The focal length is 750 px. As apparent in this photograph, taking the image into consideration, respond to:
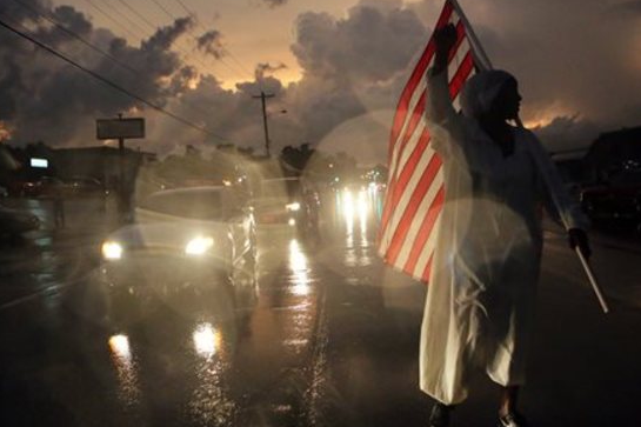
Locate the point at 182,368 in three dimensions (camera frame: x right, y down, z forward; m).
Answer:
(-1.21, 1.37, 6.58)

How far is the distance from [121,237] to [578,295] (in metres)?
6.13

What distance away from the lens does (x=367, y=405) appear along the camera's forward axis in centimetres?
526

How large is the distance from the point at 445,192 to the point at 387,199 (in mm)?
1704

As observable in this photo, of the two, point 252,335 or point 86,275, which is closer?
point 252,335

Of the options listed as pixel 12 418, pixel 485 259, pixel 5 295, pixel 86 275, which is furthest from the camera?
pixel 86 275

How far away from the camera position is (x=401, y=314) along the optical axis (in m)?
8.92

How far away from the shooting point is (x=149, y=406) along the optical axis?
5.44 m

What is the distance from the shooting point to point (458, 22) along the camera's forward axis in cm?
529

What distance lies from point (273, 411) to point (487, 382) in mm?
1742

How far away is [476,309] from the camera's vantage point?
163 inches

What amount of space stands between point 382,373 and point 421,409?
3.48 feet

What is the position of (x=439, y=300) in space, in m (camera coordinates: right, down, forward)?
(0.69, 0.50, 4.33)

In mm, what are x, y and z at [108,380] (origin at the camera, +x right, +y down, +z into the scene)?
(-1767, 1394, 6249)

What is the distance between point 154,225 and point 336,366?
499 centimetres

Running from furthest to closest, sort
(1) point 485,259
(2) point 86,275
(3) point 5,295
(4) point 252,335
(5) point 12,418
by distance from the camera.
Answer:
(2) point 86,275, (3) point 5,295, (4) point 252,335, (5) point 12,418, (1) point 485,259

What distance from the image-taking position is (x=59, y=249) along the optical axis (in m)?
20.6

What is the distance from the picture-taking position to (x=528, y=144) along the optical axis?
421 cm

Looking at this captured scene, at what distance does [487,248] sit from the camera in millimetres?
4120

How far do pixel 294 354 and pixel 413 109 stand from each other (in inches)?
103

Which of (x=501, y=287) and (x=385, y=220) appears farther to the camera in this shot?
(x=385, y=220)

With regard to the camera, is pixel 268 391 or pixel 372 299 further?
pixel 372 299

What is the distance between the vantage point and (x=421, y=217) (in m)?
5.50
